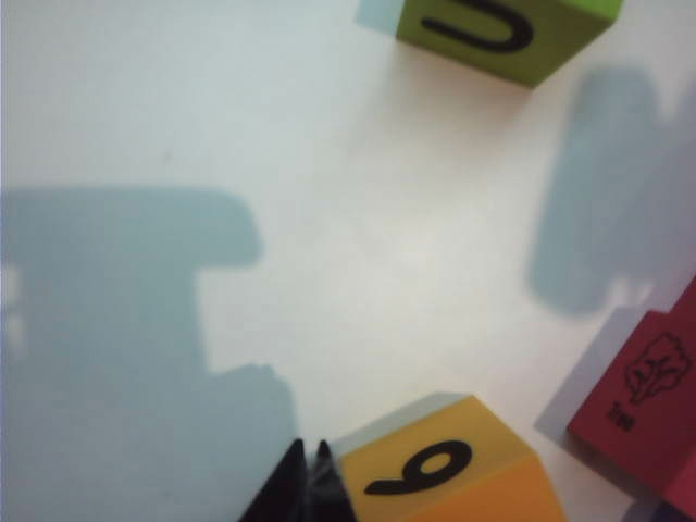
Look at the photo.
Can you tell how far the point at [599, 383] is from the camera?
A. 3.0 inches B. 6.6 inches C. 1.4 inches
B

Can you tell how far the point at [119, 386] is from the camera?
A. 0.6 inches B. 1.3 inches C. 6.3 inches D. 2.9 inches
C

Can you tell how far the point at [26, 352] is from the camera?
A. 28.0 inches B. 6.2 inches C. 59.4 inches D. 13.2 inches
B

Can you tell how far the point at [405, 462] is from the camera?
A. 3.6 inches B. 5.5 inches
B

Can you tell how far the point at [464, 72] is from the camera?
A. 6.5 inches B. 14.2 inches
A

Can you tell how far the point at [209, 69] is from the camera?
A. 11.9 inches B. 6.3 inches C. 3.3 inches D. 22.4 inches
B

